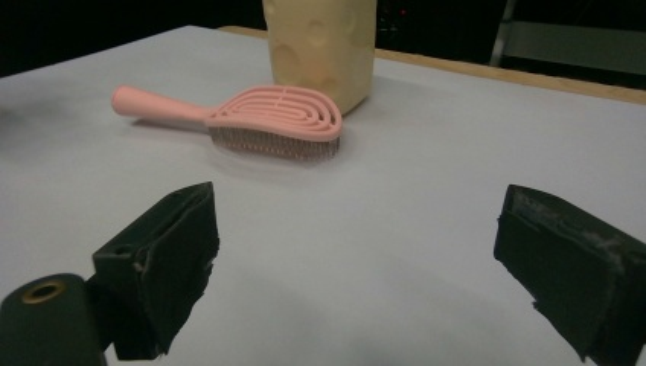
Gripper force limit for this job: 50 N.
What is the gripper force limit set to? 50 N
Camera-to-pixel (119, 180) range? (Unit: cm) 26.2 centimeters
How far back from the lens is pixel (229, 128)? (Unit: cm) 27.8 centimeters
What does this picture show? Two dark gripper jaws reach over a white tabletop where a pink object with bristles lies beside a pale yellow, dimpled container.
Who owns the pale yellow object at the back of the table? Can't tell from the photo.
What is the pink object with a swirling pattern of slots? It is a hairbrush.
